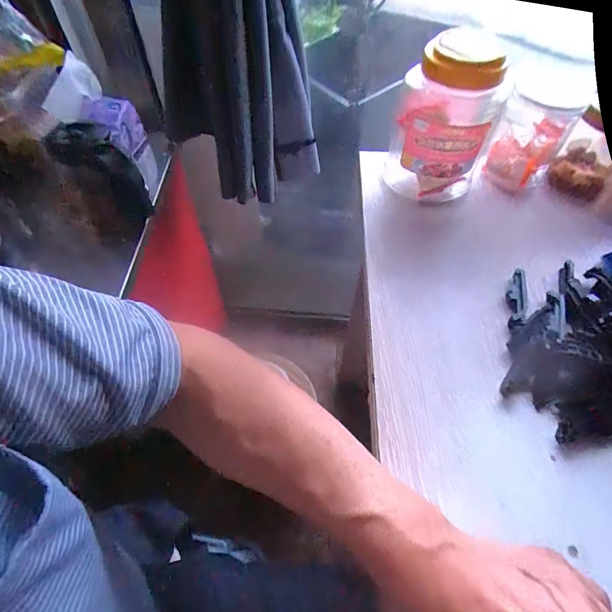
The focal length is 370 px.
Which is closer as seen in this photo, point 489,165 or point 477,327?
point 477,327

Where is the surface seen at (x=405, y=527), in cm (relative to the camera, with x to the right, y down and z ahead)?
(6.2, 13.9, 23.5)

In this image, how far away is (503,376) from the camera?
0.351 metres

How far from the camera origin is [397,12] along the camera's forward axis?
0.768 meters

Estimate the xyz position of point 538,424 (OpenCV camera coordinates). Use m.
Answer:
(0.203, 0.103, 0.325)

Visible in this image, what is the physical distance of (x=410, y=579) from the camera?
225 mm

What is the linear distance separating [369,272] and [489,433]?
0.196m

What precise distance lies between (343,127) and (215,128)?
0.425 meters

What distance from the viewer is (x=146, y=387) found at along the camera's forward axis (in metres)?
0.237

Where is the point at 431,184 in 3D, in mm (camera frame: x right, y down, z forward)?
(162, -156, 480)

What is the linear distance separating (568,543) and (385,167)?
442 mm

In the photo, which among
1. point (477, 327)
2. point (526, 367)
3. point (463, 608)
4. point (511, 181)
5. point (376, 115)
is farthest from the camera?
point (376, 115)

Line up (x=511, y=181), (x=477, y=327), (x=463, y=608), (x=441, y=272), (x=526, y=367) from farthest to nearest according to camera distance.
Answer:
(x=511, y=181) > (x=441, y=272) > (x=477, y=327) > (x=526, y=367) > (x=463, y=608)

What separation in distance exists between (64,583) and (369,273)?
0.350 metres

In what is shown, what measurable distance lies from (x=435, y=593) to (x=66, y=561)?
0.209m

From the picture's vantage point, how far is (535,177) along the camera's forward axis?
505 mm

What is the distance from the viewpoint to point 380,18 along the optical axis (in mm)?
731

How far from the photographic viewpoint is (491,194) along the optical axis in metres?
0.492

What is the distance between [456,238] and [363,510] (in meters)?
0.349

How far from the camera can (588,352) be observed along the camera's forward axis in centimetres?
33.2

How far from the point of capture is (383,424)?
33.0 cm

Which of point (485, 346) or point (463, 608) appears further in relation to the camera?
point (485, 346)

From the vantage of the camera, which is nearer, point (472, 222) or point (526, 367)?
point (526, 367)
